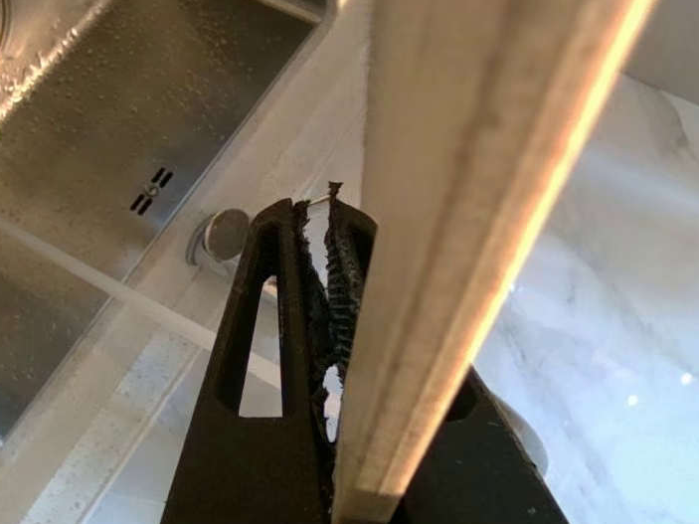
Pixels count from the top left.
(1) I'd like the distance from the camera to the surface at 603,316.
1) 0.63 m
2) 1.29 m
Solution: 1) 0.63 m
(2) What's the spatial distance between the surface at 623,196 and the surface at 625,382?
1) 0.09 m
2) 0.19 m
3) 0.38 m
4) 0.76 m
Solution: 2) 0.19 m
(3) depth check: the surface at 623,196 vs the surface at 172,293, which is farther
1) the surface at 172,293
2) the surface at 623,196
Solution: 2) the surface at 623,196
(4) Compute the depth of the surface at 87,133 in camera coordinates.
1) 1.83 m
2) 0.56 m
3) 1.02 m
4) 0.31 m
Solution: 2) 0.56 m
